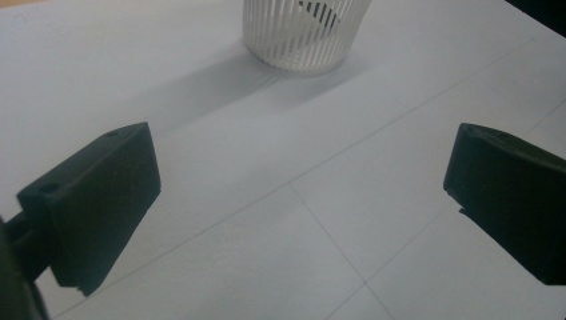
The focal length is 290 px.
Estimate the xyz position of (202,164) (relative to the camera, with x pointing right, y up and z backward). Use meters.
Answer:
(-0.063, -0.004, -0.229)

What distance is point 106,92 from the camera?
24.9 centimetres

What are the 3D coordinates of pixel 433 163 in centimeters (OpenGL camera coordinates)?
(14.5, -0.4, -27.5)

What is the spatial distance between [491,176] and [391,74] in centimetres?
29.4

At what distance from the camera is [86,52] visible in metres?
0.269

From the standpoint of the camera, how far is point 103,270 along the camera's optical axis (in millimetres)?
65

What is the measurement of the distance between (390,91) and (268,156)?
0.552 feet

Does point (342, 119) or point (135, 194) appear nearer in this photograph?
point (135, 194)

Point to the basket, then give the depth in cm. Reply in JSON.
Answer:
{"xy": [303, 34], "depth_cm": 26.3}

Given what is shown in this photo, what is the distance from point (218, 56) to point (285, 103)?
8.9 centimetres

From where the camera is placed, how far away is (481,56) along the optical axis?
15.41 inches

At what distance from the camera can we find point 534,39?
446 mm

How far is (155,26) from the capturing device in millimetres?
309

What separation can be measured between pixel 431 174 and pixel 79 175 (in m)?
0.276

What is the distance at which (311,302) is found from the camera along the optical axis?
189 mm

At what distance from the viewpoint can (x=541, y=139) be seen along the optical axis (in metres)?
0.321

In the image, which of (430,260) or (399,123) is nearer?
(430,260)

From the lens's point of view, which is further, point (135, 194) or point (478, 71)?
point (478, 71)
